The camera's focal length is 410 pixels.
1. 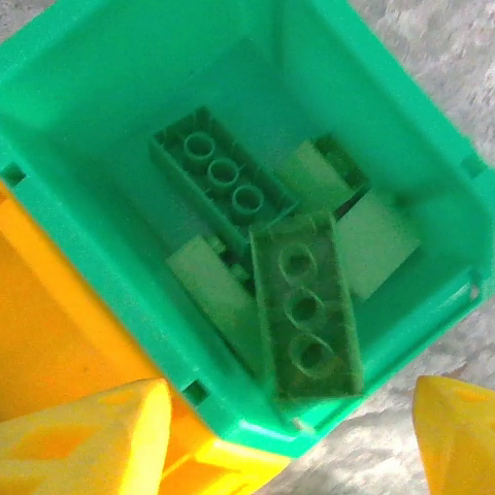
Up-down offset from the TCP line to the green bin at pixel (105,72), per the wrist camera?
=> 0.066 meters up in the tool frame.
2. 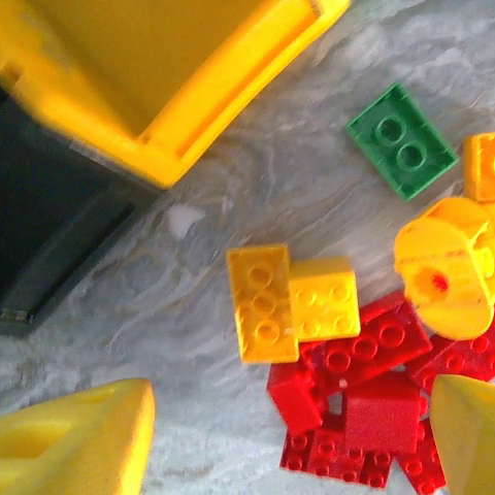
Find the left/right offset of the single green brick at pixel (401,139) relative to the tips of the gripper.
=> Looks like 0.054 meters to the right.
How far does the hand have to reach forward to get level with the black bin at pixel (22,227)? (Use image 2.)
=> 0.148 meters ahead.
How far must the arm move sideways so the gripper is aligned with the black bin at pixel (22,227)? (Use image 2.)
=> It's 0.158 meters to the left.
